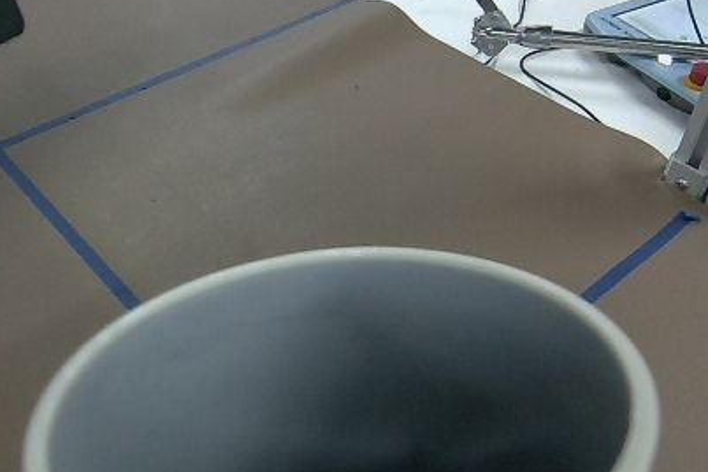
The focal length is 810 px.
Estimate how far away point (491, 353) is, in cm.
12.4
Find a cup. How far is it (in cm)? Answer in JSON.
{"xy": [357, 432], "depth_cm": 13.5}
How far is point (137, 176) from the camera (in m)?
0.62
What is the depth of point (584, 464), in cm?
11.9
